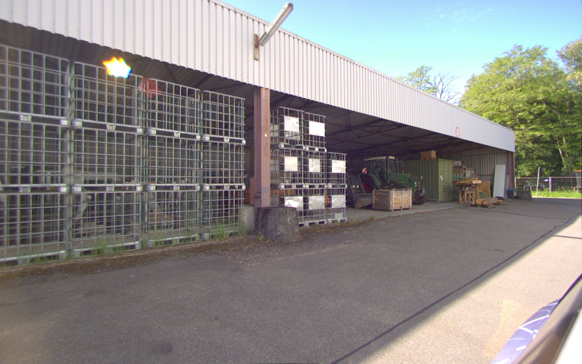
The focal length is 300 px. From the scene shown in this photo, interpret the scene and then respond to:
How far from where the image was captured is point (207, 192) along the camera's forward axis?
865cm

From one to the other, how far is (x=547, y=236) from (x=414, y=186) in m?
9.73

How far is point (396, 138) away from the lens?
85.4 ft

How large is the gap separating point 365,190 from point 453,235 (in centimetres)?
903

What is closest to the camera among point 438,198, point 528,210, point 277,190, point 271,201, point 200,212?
point 200,212

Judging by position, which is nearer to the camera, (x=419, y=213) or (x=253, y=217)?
(x=253, y=217)

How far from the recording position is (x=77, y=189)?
658cm

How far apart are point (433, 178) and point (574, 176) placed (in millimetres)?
26829

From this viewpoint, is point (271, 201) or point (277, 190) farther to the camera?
point (277, 190)

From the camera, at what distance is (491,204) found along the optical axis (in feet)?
54.2

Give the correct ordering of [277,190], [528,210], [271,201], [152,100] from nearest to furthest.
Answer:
[152,100]
[271,201]
[277,190]
[528,210]

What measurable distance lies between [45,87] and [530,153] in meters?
41.8

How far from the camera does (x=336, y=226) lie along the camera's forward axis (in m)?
9.38

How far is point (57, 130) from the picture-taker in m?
6.01

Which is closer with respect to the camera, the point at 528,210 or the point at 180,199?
the point at 180,199

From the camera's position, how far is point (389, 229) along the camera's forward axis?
895cm

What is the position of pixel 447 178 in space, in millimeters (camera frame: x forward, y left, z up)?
(20632, -10993, 0)

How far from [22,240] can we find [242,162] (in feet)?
16.2

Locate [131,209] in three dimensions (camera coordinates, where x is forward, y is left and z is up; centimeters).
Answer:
(669, 346, -67)

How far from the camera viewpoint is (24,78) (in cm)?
559

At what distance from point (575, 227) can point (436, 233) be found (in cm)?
508

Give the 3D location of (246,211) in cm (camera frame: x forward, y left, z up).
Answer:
(841, 114, -88)

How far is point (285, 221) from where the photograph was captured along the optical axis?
728 cm
